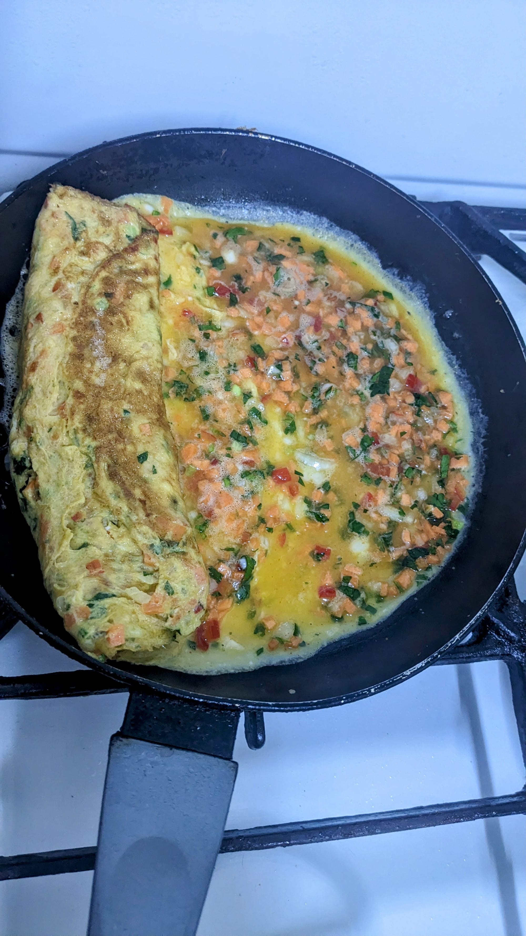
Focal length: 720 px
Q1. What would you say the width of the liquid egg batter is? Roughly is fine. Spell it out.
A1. Fourteen centimetres.

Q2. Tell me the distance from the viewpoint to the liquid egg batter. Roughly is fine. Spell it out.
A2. Thirty-two centimetres.

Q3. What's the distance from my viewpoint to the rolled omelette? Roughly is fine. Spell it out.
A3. Twenty-six centimetres.

